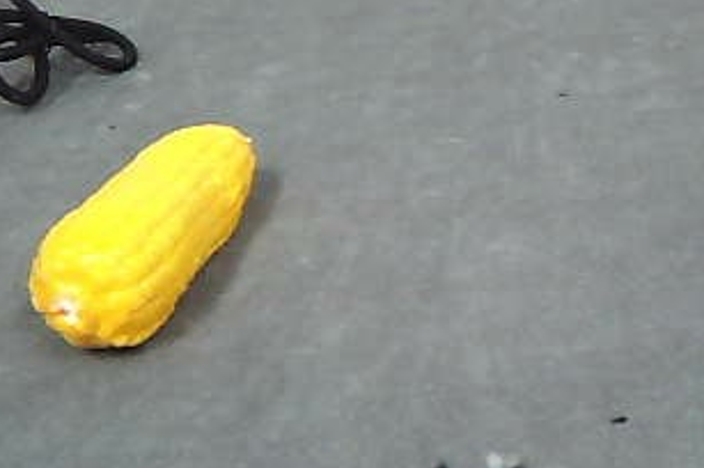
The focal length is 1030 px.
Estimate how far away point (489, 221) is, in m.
0.409
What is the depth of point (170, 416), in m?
0.322
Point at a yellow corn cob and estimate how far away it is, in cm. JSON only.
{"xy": [113, 267], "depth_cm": 33.3}
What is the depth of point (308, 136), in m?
0.485
